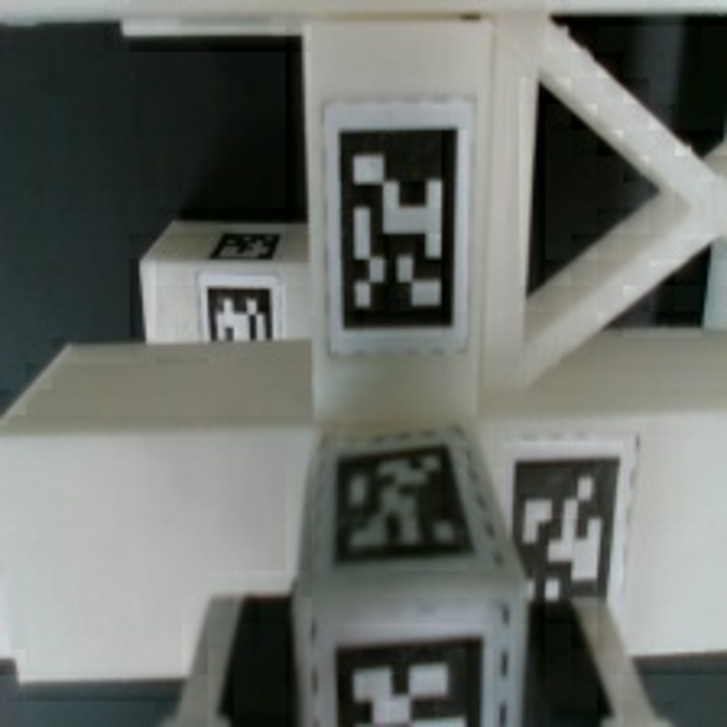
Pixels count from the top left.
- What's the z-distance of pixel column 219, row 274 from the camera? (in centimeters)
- 16.0cm.
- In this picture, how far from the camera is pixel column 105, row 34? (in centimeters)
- 17.5cm.
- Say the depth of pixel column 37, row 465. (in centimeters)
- 9.3cm.
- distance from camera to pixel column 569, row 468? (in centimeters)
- 9.6cm.
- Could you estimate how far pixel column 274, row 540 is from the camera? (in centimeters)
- 9.6cm.
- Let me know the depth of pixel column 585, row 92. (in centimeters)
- 9.2cm.
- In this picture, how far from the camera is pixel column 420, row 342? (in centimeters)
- 9.1cm.
